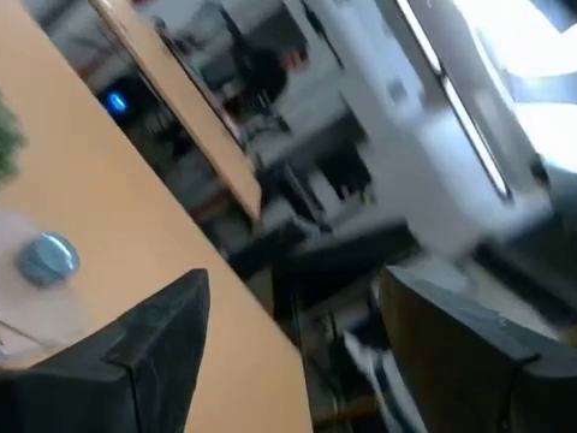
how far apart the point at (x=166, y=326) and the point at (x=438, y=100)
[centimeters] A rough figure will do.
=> approx. 366 centimeters
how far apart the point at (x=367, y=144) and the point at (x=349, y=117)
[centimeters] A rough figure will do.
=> approx. 28 centimeters
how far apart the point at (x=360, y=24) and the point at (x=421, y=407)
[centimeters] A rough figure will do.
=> approx. 343 centimeters
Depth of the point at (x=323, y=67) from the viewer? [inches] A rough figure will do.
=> approx. 122 inches
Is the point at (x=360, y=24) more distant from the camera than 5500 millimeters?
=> no
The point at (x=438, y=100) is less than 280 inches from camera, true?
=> yes
